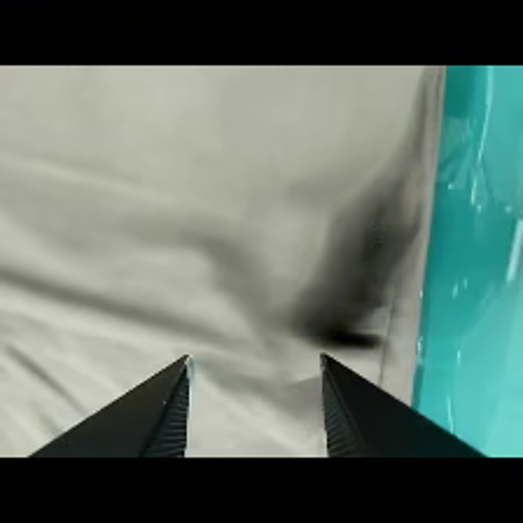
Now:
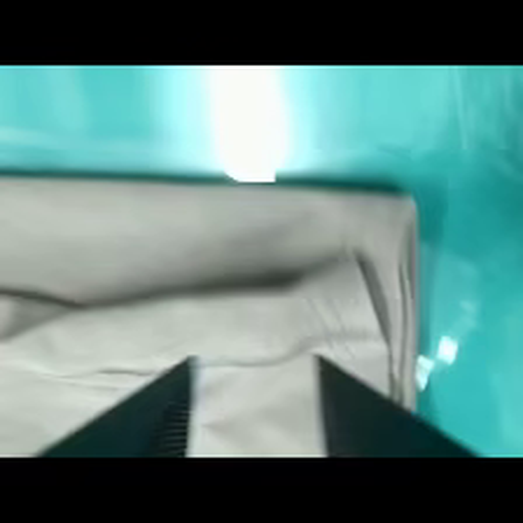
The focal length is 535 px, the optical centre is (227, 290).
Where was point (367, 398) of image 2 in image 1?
on the gripper
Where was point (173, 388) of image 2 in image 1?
on the gripper
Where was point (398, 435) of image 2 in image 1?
on the gripper
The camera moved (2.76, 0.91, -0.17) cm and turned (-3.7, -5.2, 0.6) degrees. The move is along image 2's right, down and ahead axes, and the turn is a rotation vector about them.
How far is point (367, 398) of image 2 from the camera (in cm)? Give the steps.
In image 1: it moves with the camera, so can't triangulate
Depth: about 13.0 cm
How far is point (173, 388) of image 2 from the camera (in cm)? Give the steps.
In image 1: it moves with the camera, so can't triangulate
Depth: about 14.0 cm
